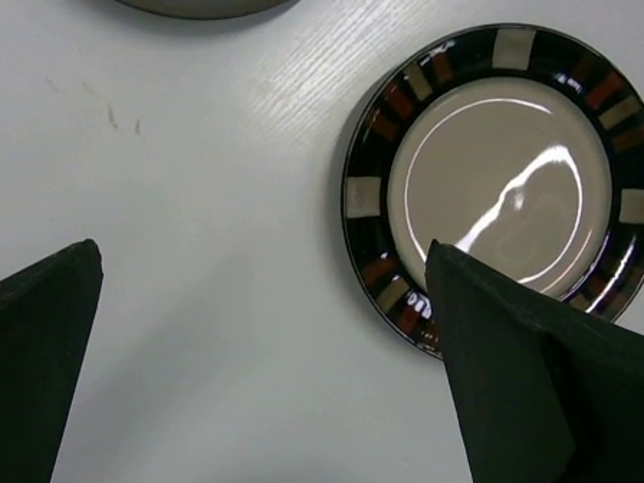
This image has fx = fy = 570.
Q: What's the distance to the patterned plate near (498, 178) from the camera position?
[a] 85 millimeters
[b] 786 millimeters
[c] 374 millimeters
[d] 178 millimeters
A: c
Q: Side offset from my fingertips to the patterned plate?
[a] 148 millimeters right
[b] 148 millimeters left
A: a
